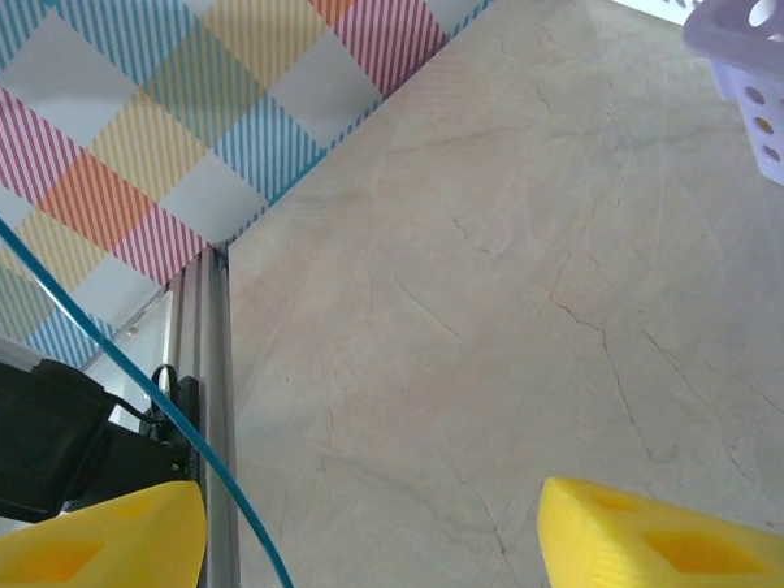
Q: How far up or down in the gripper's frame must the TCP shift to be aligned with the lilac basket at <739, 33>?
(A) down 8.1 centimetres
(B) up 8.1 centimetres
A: (B)
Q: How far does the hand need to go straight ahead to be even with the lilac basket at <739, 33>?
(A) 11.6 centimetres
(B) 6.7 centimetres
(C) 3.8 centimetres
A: (A)
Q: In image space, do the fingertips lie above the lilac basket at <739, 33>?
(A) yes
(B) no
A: (B)
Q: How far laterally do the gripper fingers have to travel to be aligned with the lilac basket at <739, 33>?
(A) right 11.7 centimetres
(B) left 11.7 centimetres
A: (A)
